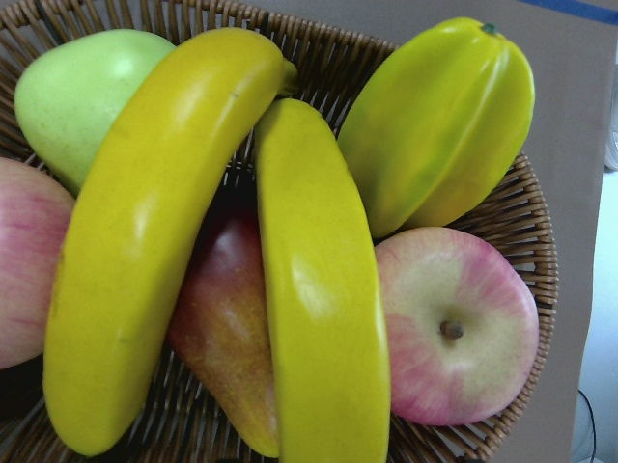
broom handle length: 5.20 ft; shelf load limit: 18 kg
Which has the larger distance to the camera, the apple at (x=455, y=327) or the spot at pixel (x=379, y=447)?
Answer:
The apple at (x=455, y=327)
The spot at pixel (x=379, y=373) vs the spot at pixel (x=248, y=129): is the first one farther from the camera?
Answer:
No
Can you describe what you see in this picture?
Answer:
A woven basket sits on a greyish surface, filled with smooth, shiny fruit in yellow, green, pink and dark red.
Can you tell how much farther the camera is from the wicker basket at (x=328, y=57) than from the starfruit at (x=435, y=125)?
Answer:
5.4 cm
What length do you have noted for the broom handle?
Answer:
5.20 ft
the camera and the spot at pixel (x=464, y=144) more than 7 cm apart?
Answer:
Yes
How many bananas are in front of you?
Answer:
Two bananas
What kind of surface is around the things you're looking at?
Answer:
They're on a plain greyish-brown surface.
